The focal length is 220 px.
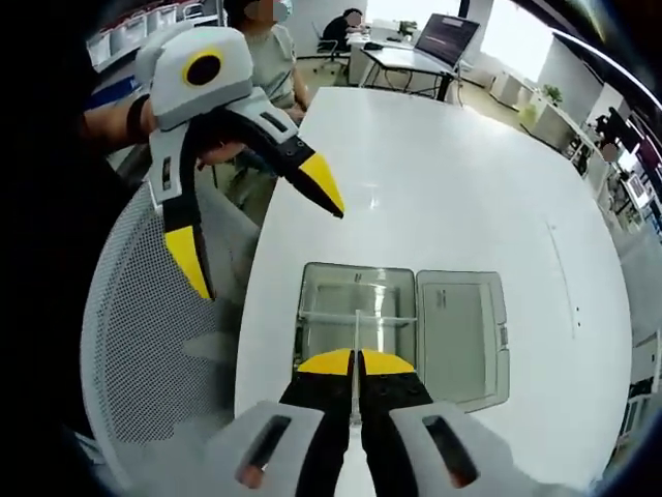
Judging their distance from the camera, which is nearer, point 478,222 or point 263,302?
point 263,302

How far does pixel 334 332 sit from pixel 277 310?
73 mm

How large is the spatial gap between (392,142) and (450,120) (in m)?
0.27

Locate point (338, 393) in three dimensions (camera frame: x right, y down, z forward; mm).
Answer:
(-4, 50, 66)

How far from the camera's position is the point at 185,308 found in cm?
18.9

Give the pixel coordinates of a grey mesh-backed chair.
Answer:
(145,342)

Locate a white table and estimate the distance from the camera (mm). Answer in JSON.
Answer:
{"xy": [465, 197], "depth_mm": 350}

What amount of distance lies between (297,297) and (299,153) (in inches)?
6.66

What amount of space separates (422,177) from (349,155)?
5.53 inches

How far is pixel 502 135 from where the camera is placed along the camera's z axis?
51.6 cm

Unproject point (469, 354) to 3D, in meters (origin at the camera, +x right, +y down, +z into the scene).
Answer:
(0.133, 0.113, 0.197)

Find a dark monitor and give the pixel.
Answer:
(447, 36)

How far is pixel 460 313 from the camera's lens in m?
0.22

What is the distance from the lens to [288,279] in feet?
0.87

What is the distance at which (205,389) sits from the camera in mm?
190

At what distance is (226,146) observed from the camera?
0.506 feet

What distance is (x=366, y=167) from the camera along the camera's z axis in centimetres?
36.5

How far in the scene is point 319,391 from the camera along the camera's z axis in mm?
67

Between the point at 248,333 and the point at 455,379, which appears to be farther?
the point at 248,333

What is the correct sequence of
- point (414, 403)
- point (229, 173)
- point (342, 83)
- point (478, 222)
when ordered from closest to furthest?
1. point (414, 403)
2. point (478, 222)
3. point (229, 173)
4. point (342, 83)
